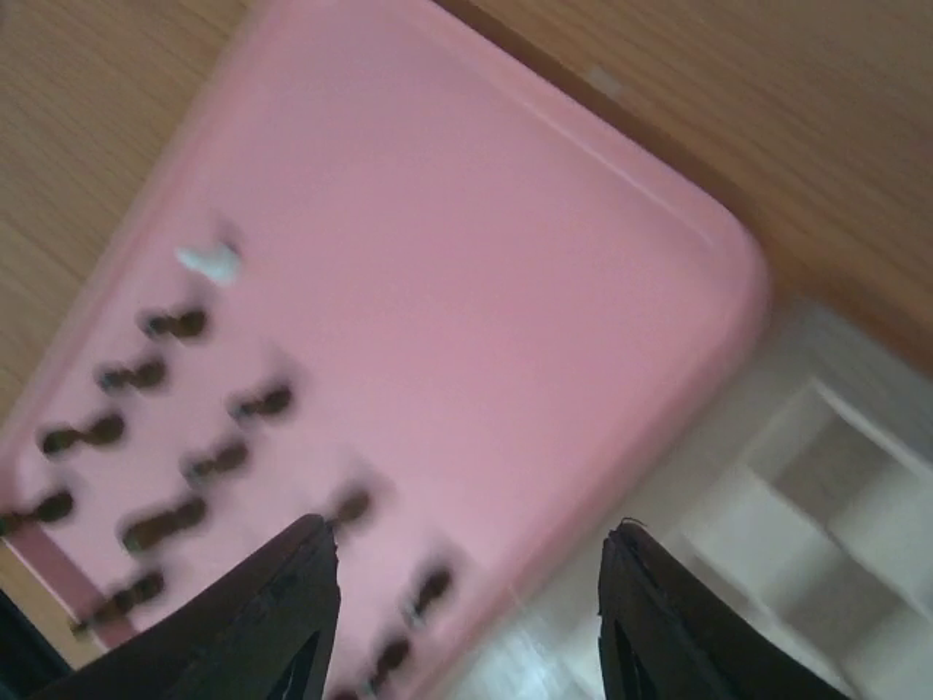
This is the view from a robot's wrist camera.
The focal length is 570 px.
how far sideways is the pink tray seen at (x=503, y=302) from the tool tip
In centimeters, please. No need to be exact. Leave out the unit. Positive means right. 1
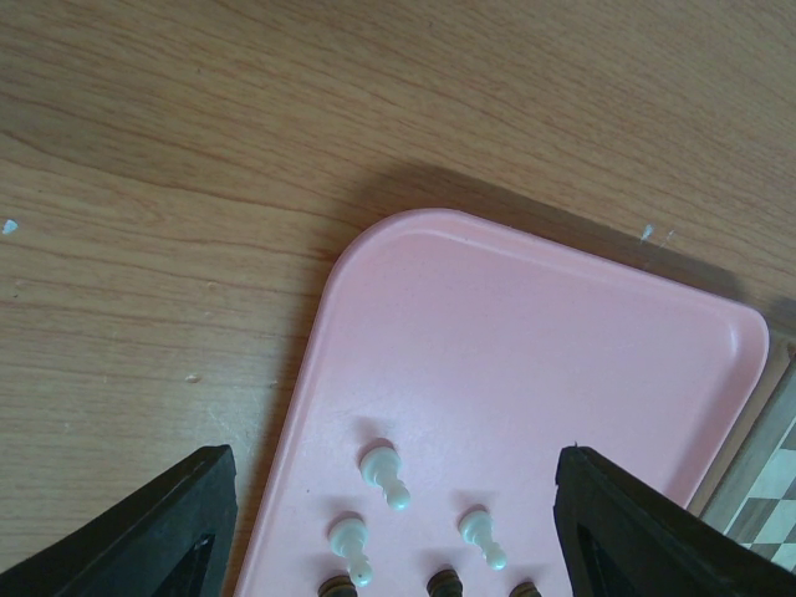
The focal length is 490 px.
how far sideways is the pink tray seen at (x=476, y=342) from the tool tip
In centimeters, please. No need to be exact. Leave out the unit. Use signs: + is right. 3
